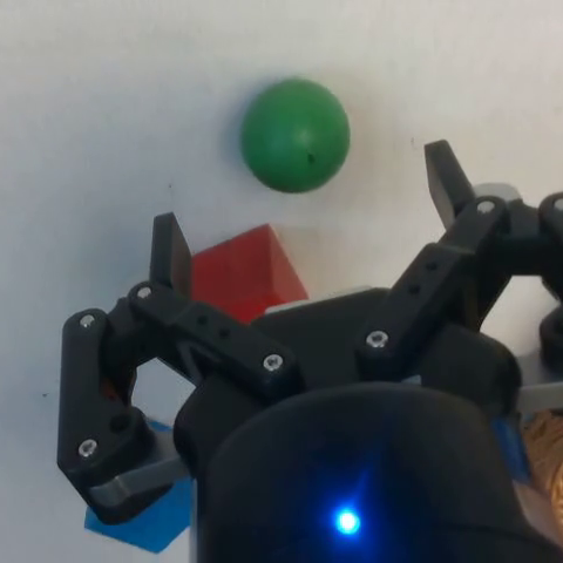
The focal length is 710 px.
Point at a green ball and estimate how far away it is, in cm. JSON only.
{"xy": [296, 128], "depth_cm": 26.5}
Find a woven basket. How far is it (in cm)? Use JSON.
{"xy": [556, 439], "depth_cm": 40.1}
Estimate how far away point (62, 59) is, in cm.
28.8
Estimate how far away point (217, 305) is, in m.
0.307
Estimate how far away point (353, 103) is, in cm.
29.9
